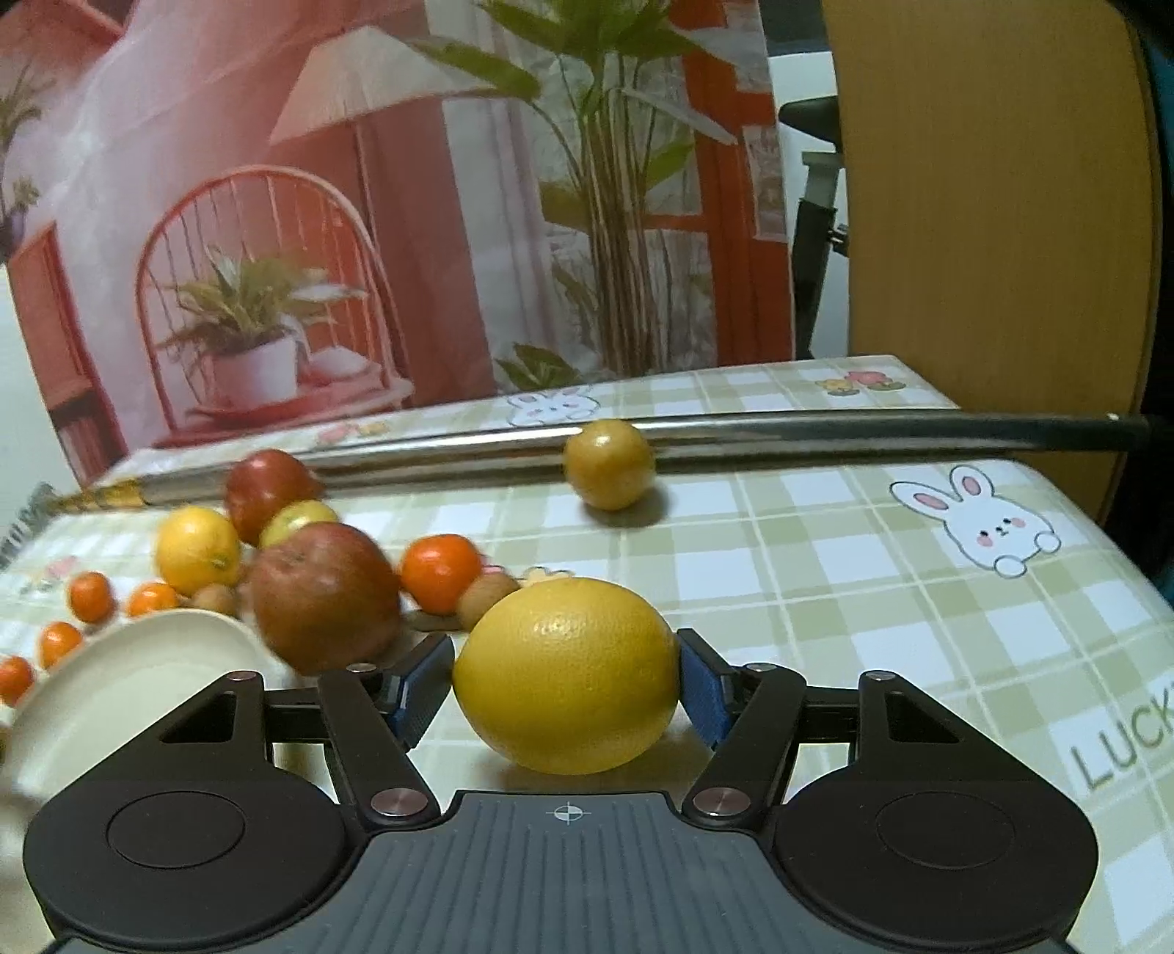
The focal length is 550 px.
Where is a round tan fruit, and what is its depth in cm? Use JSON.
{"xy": [609, 461], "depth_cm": 26.7}
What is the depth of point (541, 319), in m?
0.640
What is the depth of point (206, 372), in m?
0.654
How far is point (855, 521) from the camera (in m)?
0.246
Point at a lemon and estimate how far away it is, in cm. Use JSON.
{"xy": [564, 677], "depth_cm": 11.6}
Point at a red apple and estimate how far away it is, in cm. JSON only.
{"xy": [323, 588], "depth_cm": 19.2}
